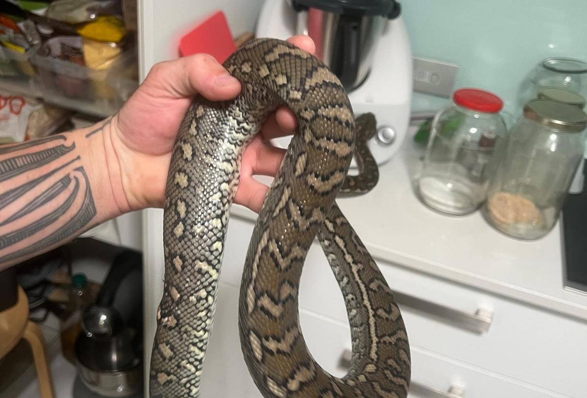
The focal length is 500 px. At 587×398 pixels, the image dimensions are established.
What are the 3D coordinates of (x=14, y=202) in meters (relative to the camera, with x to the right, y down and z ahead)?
(-0.54, 0.01, 0.96)

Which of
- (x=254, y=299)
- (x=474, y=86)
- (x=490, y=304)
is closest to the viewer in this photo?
(x=254, y=299)

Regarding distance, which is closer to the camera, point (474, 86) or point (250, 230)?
point (250, 230)

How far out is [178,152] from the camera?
0.96 metres

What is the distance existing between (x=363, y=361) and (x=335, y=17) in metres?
0.83

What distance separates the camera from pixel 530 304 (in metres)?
1.13

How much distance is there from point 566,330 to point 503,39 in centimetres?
88

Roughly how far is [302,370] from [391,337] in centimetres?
25

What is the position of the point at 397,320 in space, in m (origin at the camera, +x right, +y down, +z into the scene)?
(0.21, 0.24, 0.99)

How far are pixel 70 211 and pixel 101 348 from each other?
863 mm

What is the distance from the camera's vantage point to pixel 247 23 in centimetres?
160

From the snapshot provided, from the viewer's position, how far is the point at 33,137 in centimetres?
142

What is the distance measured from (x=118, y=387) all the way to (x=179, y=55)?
3.93ft

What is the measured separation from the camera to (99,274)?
2186mm

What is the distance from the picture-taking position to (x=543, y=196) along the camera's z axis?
1.34 m

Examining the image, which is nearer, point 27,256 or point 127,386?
point 27,256

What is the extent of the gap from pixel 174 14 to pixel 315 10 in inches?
13.9

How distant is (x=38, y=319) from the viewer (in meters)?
2.02

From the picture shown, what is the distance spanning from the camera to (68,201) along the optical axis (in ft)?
3.34

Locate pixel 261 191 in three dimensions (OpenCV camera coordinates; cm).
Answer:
(-7, -2, 107)

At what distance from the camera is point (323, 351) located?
56.1 inches

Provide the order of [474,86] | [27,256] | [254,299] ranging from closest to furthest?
[254,299], [27,256], [474,86]

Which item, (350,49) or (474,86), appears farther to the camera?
(474,86)
